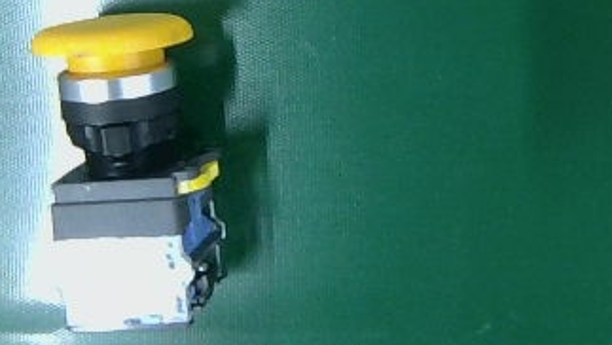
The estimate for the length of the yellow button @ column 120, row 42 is 3.8 cm.
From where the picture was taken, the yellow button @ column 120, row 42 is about 21.8 cm away.
